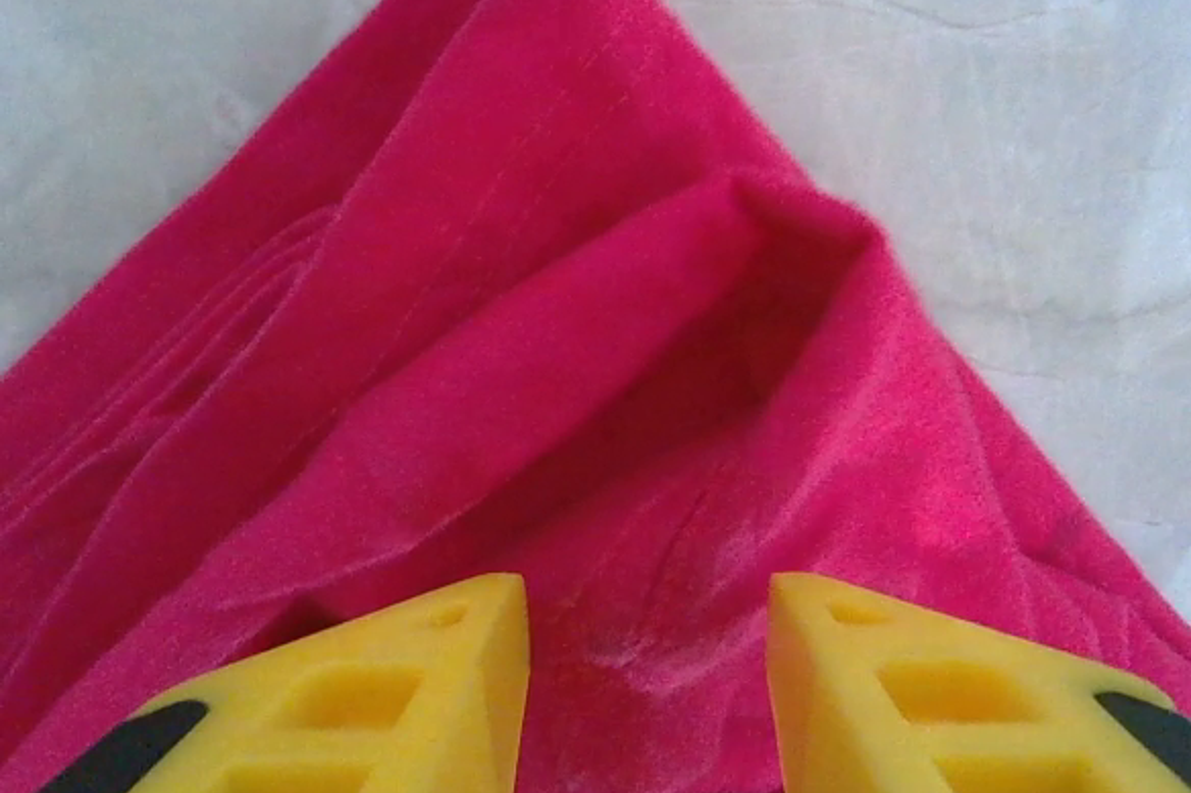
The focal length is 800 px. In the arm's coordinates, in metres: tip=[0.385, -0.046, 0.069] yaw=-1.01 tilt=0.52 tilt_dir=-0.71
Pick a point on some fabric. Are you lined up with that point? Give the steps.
Fabric: pixel (510, 308)
Going straight down, the gripper lands at: (536, 483)
Gap right in the picture ≈ -0.001 m
Gap up in the picture ≈ 0.028 m
Picture right, in the arm's axes = (cos(yaw), sin(yaw)) = (cos(-1.01), sin(-1.01)) = (0.532, -0.847)
Picture up, in the arm's axes = (-sin(yaw), cos(yaw)) = (0.847, 0.532)
Move = gap right × picture right + gap up × picture up = -0.001 × (0.532, -0.847) + 0.028 × (0.847, 0.532) = (0.023, 0.016) m
Target = tip + move = (0.385, -0.046) + (0.023, 0.016) = (0.408, -0.030) m
Distance to move = √(0.023² + 0.016²) = 0.028 m
Lined up (within 0.02 m)? 0.028 ≥ 0.02, so no
